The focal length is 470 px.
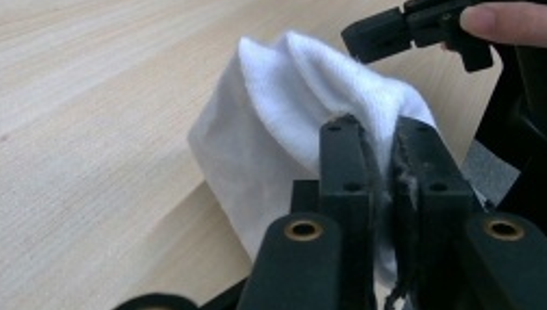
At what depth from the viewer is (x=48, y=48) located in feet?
0.772

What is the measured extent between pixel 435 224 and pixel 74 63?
210mm

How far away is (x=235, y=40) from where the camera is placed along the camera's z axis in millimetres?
295

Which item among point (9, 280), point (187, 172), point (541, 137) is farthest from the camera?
point (541, 137)

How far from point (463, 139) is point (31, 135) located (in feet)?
0.943

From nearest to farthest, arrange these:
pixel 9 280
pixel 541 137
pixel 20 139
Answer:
pixel 9 280 → pixel 20 139 → pixel 541 137

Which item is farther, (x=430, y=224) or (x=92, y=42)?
(x=92, y=42)

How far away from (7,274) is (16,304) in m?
0.011

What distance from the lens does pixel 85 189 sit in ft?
0.690

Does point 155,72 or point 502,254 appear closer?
point 502,254

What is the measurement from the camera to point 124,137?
0.230 metres

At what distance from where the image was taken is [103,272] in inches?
7.76

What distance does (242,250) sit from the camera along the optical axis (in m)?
0.227

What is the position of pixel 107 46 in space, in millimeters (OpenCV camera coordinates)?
(-84, -56, 250)

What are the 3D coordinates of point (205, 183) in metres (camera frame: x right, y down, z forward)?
(-0.032, 0.013, 0.236)

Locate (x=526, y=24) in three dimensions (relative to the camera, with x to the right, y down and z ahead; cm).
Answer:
(12.8, -6.6, 22.0)

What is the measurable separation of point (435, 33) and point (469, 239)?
220 millimetres

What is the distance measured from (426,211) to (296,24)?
276 millimetres

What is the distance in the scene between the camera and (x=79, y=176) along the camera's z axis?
0.695 ft

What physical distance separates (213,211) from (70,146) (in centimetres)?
6.8

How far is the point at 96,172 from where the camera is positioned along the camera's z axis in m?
0.216

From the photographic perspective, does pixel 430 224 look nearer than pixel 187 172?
Yes

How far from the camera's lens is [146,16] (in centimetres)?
27.3
